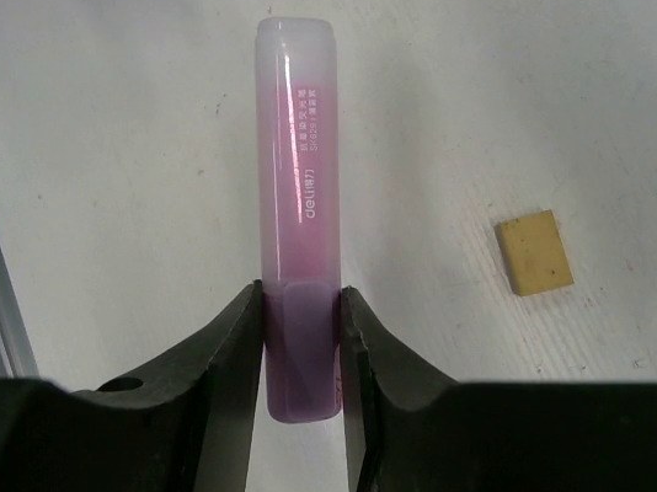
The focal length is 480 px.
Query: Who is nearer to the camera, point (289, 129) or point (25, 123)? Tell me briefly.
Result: Point (289, 129), by the look of it.
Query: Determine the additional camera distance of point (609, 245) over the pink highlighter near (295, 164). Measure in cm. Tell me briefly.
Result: 6.8cm behind.
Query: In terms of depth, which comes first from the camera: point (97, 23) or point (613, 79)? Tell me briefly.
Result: It's point (613, 79).
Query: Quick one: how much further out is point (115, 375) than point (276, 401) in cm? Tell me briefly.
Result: Point (115, 375) is 11.9cm farther back.
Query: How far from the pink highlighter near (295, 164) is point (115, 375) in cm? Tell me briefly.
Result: About 18.5cm, straight-line.
